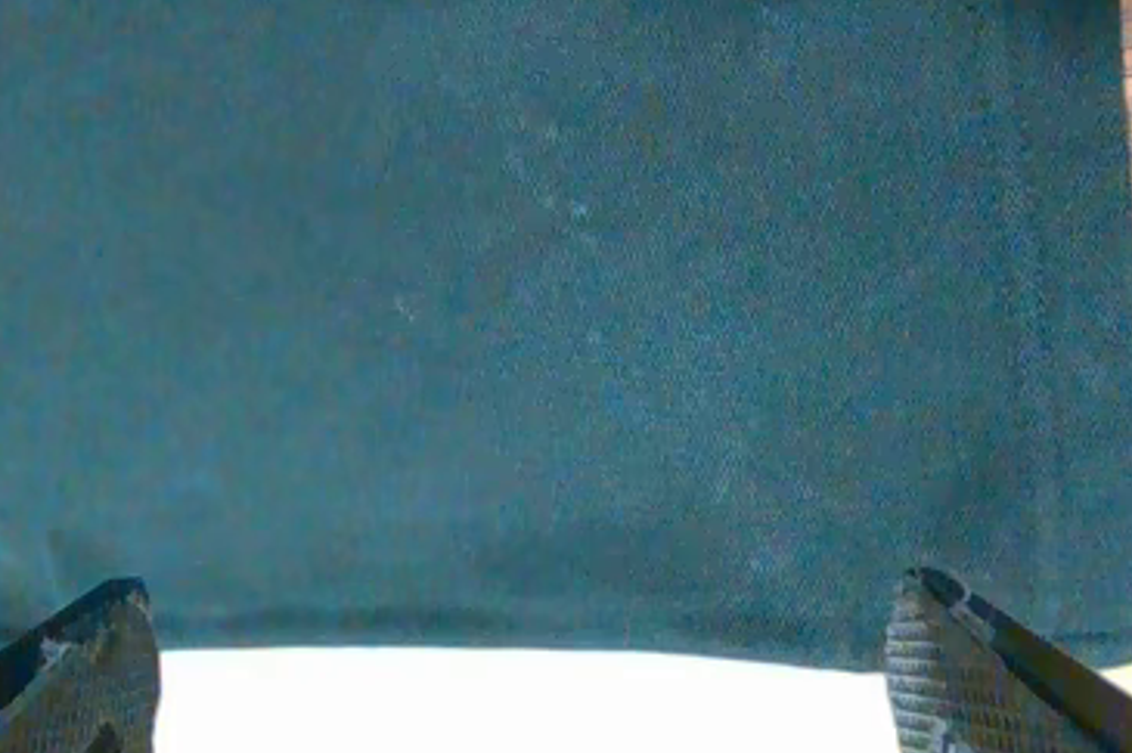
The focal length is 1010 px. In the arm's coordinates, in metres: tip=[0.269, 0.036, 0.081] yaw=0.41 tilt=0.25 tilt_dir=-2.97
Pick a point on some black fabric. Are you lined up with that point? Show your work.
Black fabric: at (342, 184)
Spot straight below the gripper: (646, 295)
Gap right in the picture ≈ -0.057 m
Gap up in the picture ≈ 0.016 m
Picture right, in the arm's axes = (cos(yaw), sin(yaw)) = (cos(0.41), sin(0.41)) = (0.917, 0.399)
Picture up, in the arm's axes = (-sin(yaw), cos(yaw)) = (-0.399, 0.917)
Move = gap right · picture right + gap up · picture up = -0.057 · (0.917, 0.399) + 0.016 · (-0.399, 0.917) = (-0.059, -0.008) m
New position = tip + move = (0.269, 0.036) + (-0.059, -0.008) = (0.210, 0.028) m
Distance to move = √((-0.059)² + (-0.008)²) = 0.060 m
Lined up (within 0.02 m)? 0.060 ≥ 0.02, so no
